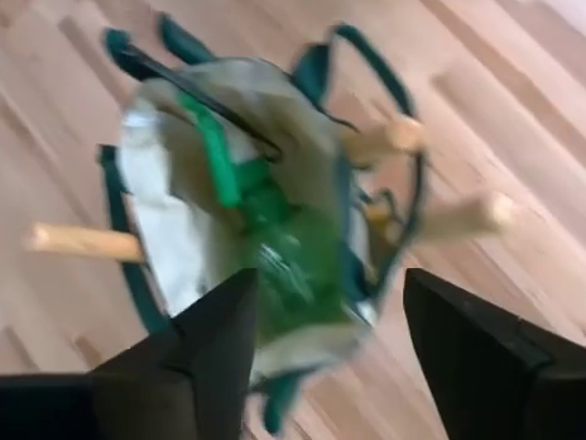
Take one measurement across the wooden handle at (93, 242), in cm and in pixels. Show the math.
Physical span ≈ 6.2 cm
Edge pixels: (30, 236), (140, 248)
Span in the image = √((140 − 30)² + (248 − 236)²) = 111 px
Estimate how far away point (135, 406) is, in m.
0.040
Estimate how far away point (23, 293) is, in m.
0.395
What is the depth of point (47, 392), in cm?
3.4
